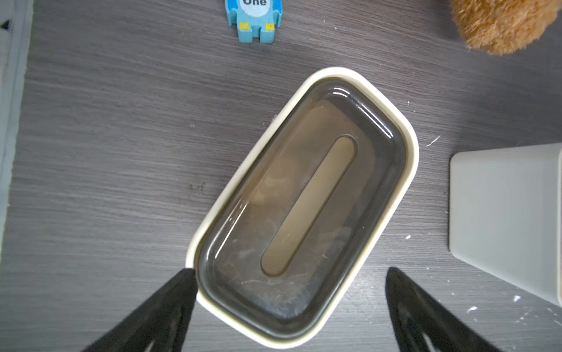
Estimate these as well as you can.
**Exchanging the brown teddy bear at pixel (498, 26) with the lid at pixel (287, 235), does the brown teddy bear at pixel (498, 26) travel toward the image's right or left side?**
left

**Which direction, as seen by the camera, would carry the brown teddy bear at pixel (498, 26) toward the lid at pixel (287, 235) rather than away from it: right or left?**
left

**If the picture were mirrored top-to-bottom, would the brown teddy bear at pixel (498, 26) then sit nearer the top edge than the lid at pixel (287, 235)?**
no

